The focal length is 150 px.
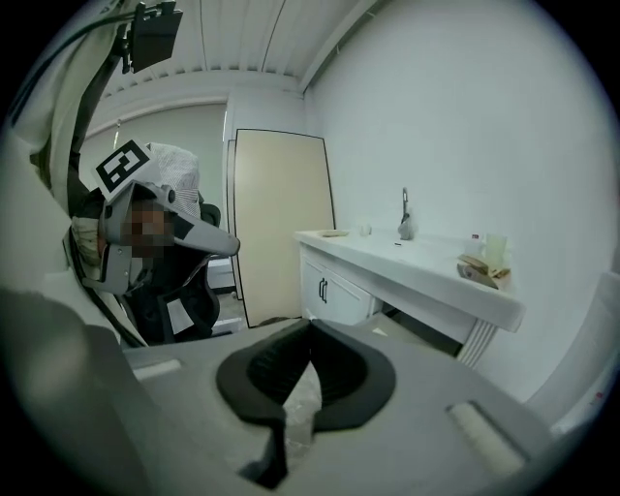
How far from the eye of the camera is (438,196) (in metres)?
0.550

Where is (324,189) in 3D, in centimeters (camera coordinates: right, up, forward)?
(11.7, 56.1, 137.7)

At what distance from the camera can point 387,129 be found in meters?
0.716

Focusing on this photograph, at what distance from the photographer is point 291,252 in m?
1.258

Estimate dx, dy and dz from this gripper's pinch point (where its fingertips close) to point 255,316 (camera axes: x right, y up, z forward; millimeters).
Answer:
(-481, -546, 1041)

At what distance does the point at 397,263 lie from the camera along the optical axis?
301mm

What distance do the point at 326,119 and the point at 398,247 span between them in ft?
5.002

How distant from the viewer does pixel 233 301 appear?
150.2 centimetres

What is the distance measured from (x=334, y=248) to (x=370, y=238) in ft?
1.284

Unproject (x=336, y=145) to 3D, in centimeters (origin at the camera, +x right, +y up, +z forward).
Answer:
(23.1, 95.0, 121.2)

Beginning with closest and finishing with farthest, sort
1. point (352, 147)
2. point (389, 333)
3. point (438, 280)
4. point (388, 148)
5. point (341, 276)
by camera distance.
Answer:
point (438, 280), point (389, 333), point (341, 276), point (388, 148), point (352, 147)

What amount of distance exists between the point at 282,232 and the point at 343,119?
115.9 centimetres

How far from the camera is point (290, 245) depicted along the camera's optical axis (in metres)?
1.254

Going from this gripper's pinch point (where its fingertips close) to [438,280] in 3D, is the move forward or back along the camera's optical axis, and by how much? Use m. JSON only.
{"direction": "forward", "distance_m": 0.111}

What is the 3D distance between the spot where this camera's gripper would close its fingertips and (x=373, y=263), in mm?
312

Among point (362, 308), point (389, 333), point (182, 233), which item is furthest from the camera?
point (362, 308)

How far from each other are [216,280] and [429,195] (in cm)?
209.7

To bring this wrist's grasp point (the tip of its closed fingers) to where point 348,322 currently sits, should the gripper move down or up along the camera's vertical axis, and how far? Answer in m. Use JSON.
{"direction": "down", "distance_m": 0.262}

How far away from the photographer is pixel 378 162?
841 mm

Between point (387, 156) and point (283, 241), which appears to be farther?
point (283, 241)

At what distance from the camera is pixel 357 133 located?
37.11 inches

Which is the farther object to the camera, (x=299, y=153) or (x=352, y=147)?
(x=299, y=153)

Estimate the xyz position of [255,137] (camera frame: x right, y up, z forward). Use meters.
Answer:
(-0.525, 1.015, 1.122)

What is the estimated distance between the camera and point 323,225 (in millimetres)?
1369

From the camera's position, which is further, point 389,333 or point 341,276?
point 341,276

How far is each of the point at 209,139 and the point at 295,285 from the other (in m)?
1.961

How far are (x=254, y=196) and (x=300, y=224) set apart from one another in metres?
0.464
